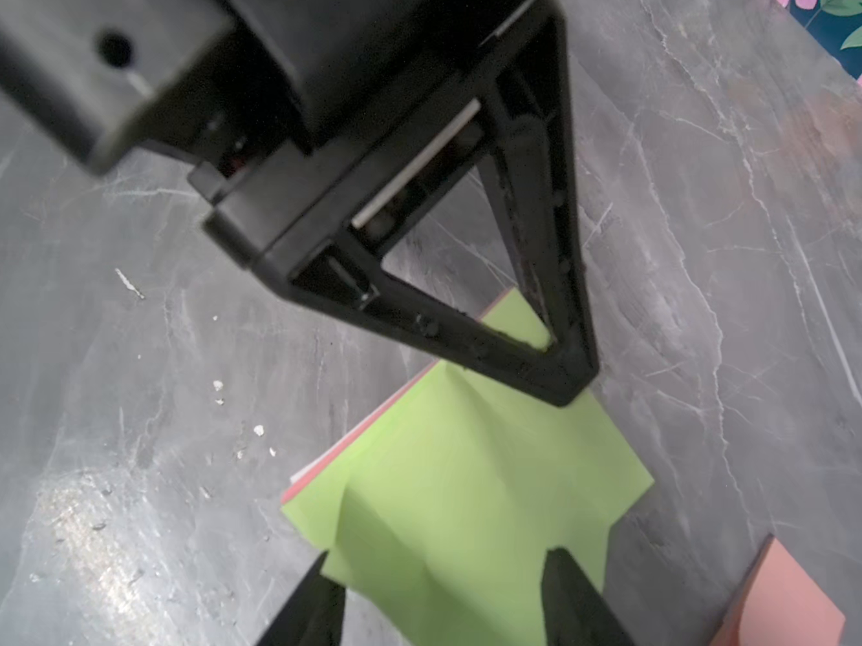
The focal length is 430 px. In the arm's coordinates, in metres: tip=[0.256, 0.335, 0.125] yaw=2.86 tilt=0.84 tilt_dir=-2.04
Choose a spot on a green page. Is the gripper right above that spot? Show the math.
Green page: at (483, 475)
Where the gripper would land: (383, 535)
Offset right in the picture ≈ 0.013 m
Offset up in the picture ≈ 0.020 m
Picture right, in the arm's axes = (cos(yaw), sin(yaw)) = (cos(2.86), sin(2.86)) = (-0.961, 0.278)
Picture up, in the arm's axes = (-sin(yaw), cos(yaw)) = (-0.278, -0.961)
Move = offset right × picture right + offset up × picture up = 0.013 × (-0.961, 0.278) + 0.020 × (-0.278, -0.961) = (-0.018, -0.016) m
New position = tip + move = (0.256, 0.335) + (-0.018, -0.016) = (0.238, 0.319) m
Length of the move = √((-0.018)² + (-0.016)²) = 0.024 m
Lined up (within 0.02 m)? 0.024 ≥ 0.02, so no
